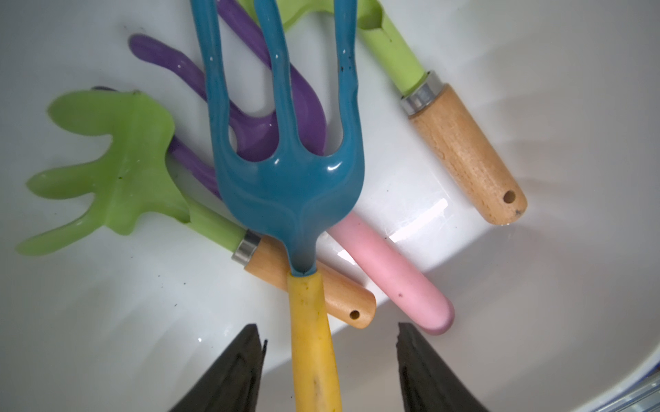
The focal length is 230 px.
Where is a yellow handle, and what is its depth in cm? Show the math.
Pixel: (312, 352)
Edges: (292, 344), (331, 341)
Size in the image = sqrt((331 - 292)^2 + (344 - 341)^2) = 39 px
Physical size ≈ 1.9 cm
Depth = focal length * physical size / size in the image = 230 * 1.9 / 39 = 11.2 cm
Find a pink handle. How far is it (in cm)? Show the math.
Pixel: (411, 290)
Edges: (379, 287), (407, 259)
Size in the image = sqrt((407 - 379)^2 + (287 - 259)^2) = 40 px
Physical size ≈ 2.2 cm
Depth = focal length * physical size / size in the image = 230 * 2.2 / 40 = 12.7 cm
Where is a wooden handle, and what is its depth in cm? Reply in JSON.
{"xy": [445, 125], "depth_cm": 10.8}
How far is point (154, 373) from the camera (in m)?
0.126
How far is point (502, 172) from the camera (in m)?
0.117
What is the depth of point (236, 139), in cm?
11.6
